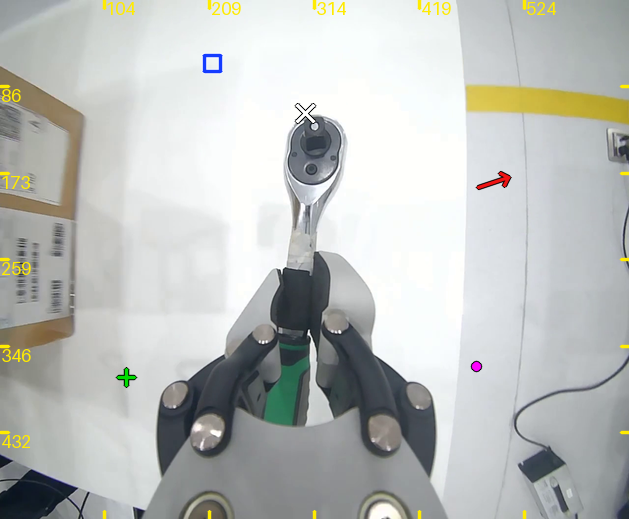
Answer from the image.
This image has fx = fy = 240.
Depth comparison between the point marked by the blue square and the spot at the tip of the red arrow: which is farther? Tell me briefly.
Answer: The farther one is the spot at the tip of the red arrow.
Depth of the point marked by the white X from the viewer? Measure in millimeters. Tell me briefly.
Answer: Somewhere near 202 millimetres.
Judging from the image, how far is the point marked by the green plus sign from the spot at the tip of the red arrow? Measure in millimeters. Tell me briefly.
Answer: Estimated: 1054 millimetres.
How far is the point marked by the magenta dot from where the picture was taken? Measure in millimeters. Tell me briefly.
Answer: About 720 millimetres from the camera.
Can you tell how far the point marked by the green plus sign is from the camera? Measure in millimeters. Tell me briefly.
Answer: Depth: 243 millimetres.
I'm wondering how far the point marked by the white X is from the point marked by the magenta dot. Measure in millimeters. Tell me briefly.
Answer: Close to 868 millimetres.
